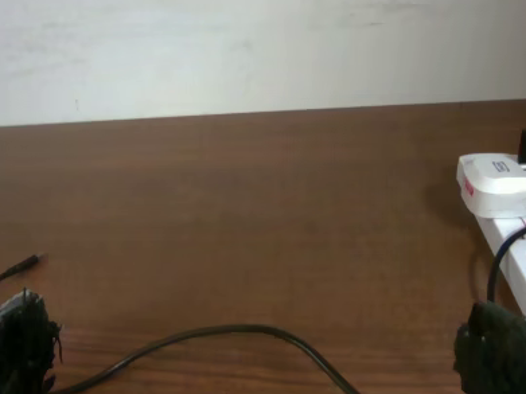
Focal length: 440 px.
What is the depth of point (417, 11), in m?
0.553
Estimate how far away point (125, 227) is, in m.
0.420
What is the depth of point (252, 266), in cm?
35.5
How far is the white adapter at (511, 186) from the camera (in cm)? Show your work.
Actual size ≈ 5.0 cm
Endpoints: (511, 155), (511, 217)
Apparent size = 217 - 155 = 62 px
Distance from the camera = focal length * actual size / apparent size = 440 * 5.0 / 62 = 35.5 cm
